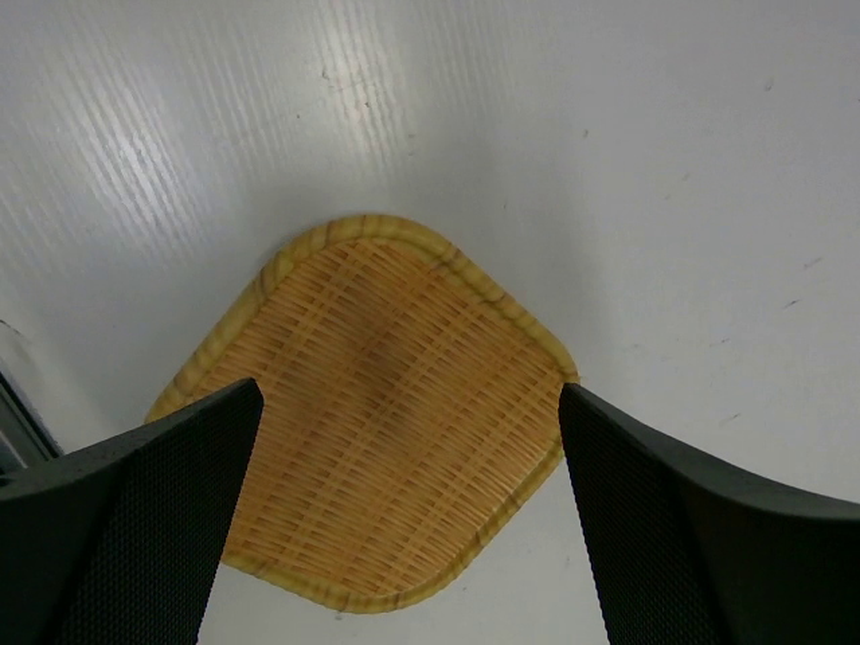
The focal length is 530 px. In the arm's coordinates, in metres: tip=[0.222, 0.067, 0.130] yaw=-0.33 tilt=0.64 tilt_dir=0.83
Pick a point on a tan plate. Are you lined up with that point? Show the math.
Tan plate: pixel (410, 382)
Where the gripper would land if it went straight down: (351, 296)
Error right in the picture: about 0.031 m
Error up in the picture: about -0.050 m
Picture right, in the arm's axes = (cos(yaw), sin(yaw)) = (cos(-0.33), sin(-0.33)) = (0.946, -0.324)
Picture up, in the arm's axes = (-sin(yaw), cos(yaw)) = (0.324, 0.946)
Move = error right * picture right + error up * picture up = 0.031 * (0.946, -0.324) + (-0.050) * (0.324, 0.946) = (0.013, -0.057) m
Goal = tip + move = (0.222, 0.067) + (0.013, -0.057) = (0.235, 0.010) m
Distance to move = sqrt(0.013^2 + (-0.057)^2) = 0.058 m
Lined up (within 0.02 m)? 0.058 >= 0.02, so no
